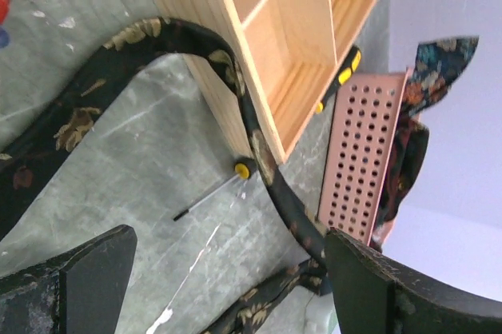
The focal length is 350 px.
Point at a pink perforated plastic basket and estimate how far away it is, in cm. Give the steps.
Pixel: (371, 93)
Opposite edges: (329, 143), (388, 157)
Size in pixels = √((388 - 329)² + (157 - 143)²) = 61 px
Real size ≈ 7.9 cm
Distance = focal length × real size / size in pixels = 350 × 7.9 / 61 = 45.3 cm
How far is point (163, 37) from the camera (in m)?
0.172
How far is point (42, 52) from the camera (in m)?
0.150
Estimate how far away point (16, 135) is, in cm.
15.0
